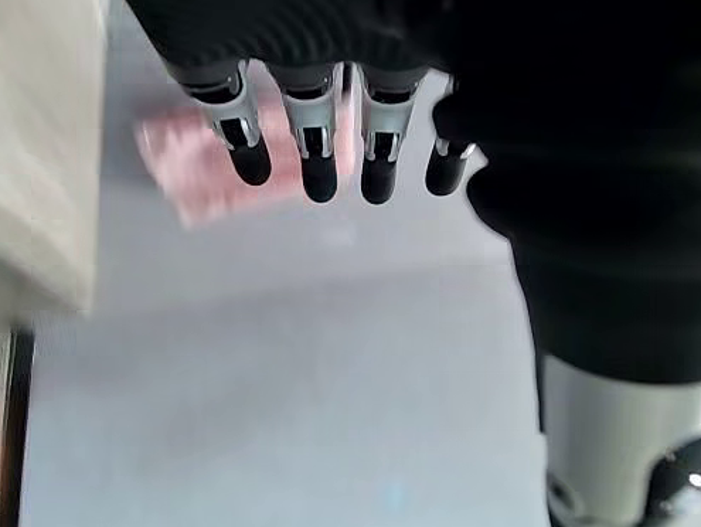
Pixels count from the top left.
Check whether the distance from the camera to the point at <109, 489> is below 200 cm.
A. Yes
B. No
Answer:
A.
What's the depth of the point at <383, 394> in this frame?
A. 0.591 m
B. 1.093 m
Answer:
B.
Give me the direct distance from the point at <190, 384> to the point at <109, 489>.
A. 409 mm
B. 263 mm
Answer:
B.
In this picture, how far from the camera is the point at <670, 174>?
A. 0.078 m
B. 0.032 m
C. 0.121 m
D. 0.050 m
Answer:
D.
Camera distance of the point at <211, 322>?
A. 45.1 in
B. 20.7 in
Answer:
A.
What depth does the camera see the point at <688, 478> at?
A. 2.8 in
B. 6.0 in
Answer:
A.
